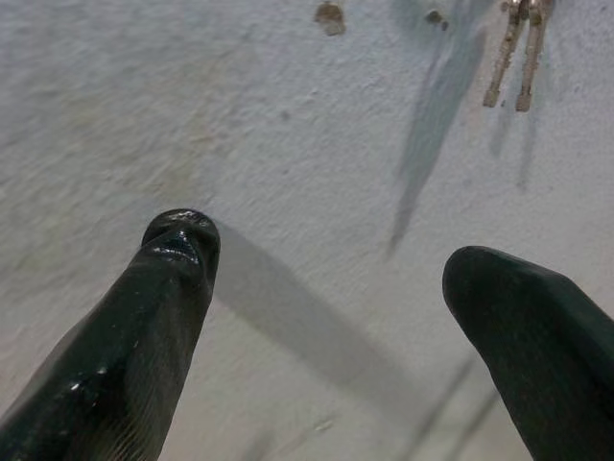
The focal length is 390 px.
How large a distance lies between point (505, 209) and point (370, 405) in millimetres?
136

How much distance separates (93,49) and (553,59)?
0.145 meters

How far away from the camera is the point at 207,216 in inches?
4.14

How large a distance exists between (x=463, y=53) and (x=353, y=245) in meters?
0.072

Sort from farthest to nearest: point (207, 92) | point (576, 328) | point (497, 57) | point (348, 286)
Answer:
point (348, 286) → point (497, 57) → point (207, 92) → point (576, 328)

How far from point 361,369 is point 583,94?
0.523 feet

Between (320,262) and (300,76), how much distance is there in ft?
0.215

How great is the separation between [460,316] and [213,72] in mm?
85

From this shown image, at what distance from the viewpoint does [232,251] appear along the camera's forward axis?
11.4 cm

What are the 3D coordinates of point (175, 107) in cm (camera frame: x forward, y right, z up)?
(8.9, -3.1, 2.7)

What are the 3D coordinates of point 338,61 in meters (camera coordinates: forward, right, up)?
(0.104, 0.008, 0.044)

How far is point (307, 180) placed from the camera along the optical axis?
11.5cm

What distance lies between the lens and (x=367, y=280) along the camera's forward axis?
16.1cm

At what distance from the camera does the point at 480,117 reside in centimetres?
13.7

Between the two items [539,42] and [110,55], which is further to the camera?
[539,42]

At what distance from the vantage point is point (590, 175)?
7.76 inches

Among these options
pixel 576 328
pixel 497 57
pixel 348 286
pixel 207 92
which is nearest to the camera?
pixel 576 328

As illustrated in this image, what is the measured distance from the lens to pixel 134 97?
8.4cm

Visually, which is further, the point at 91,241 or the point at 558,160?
the point at 558,160

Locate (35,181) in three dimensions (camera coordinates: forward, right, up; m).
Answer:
(0.084, -0.059, 0.010)

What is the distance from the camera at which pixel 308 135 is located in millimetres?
109

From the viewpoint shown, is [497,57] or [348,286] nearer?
[497,57]

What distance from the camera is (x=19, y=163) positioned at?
0.265ft
